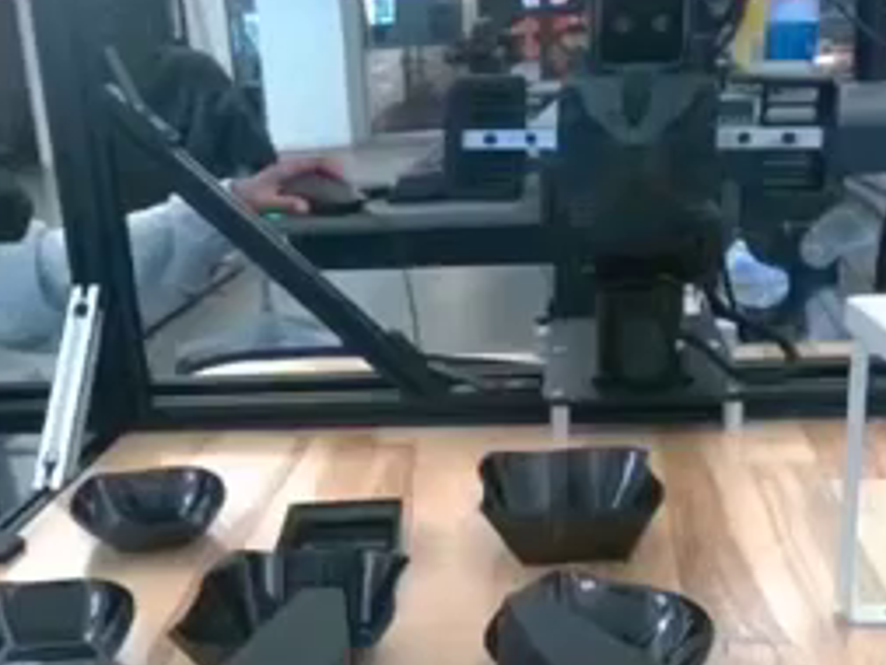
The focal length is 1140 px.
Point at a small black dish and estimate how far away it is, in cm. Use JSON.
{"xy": [29, 635], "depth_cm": 51.5}
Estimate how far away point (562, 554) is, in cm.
54.7
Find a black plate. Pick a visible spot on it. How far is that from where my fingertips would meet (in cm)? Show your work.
Where the fingertips would meet: pixel (428, 635), depth ≈ 10.9 cm
Black plate: pixel (148, 509), depth ≈ 63.7 cm
Ahead = object depth − fingertip depth = 63.7 − 10.9 = 52.8 cm
Right of the fingertips ≈ -10.6 cm
Down from the fingertips ≈ 1.9 cm
Straight-line distance = √(ahead² + right² + down²) = √(52.8² + (-10.6)² + 1.9²) = 53.9 cm
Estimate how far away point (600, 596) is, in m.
0.462
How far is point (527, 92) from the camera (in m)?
0.590
